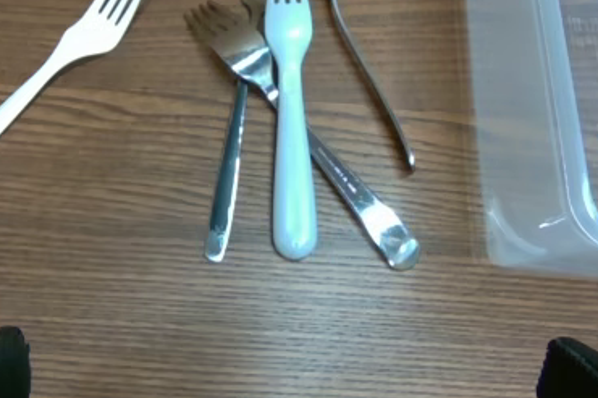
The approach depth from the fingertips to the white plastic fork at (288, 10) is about 22.3 cm.
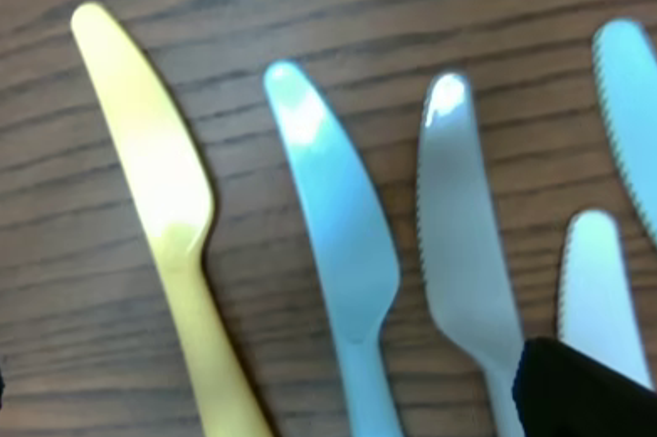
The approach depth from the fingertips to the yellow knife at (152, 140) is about 7.7 cm.
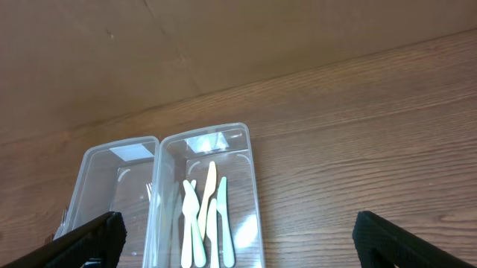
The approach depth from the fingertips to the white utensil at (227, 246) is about 25.0 cm.
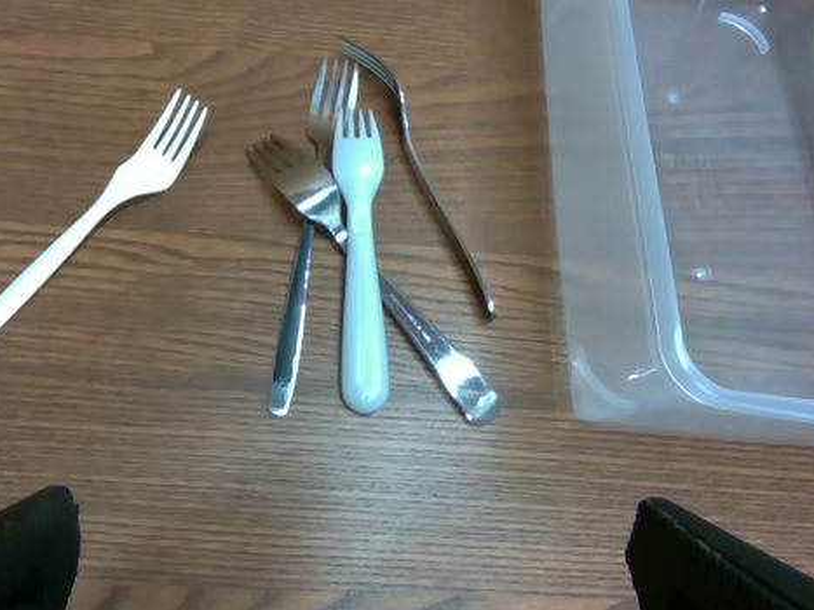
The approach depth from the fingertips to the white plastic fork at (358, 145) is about 22.4 cm.
